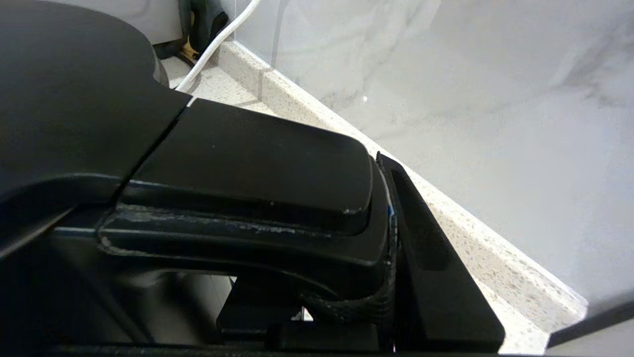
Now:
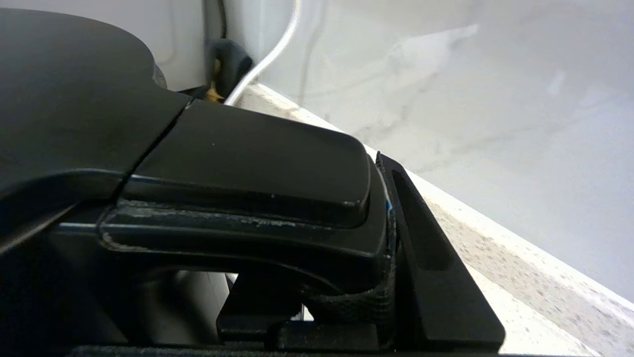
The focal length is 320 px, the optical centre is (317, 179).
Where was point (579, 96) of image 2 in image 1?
[513, 80]
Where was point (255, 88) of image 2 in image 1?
[230, 45]
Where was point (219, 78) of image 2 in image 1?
[195, 32]
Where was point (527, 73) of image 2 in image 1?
[473, 53]
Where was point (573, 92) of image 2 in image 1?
[509, 76]
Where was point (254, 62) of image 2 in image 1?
[230, 18]
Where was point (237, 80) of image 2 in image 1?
[212, 36]
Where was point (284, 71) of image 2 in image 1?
[258, 29]
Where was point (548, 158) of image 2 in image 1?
[486, 135]
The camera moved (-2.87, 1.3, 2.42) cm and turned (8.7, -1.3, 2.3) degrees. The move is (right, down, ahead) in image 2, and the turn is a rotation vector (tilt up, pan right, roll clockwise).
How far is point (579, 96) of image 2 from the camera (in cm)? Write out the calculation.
In image 1: (513, 80)
Lens distortion: small
Corrected for the turn = (513, 80) rotated by (-8.7, 1.3, -2.3) degrees = (513, 123)
Disparity in x = 513 - 579 = -66 px
Pixels from centre = 513 - 317 = 196 px
Depth = (focal length * move right - pixels from centre * move ahead) / disparity = (320 * (-2.87) - 196 * 2.42) / (-66) = (-918.4 - 474.32) / (-66) = -1392.72 / (-66) = 21.1 cm
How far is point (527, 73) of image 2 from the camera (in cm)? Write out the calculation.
In image 1: (473, 53)
Lens distortion: small
Corrected for the turn = (473, 53) rotated by (-8.7, 1.3, -2.3) degrees = (470, 99)
Disparity in x = 470 - 527 = -57 px
Pixels from centre = 470 - 317 = 153 px
Depth = (focal length * move right - pixels from centre * move ahead) / disparity = (320 * (-2.87) - 153 * 2.42) / (-57) = (-918.4 - 370.26) / (-57) = -1288.66 / (-57) = 22.6 cm
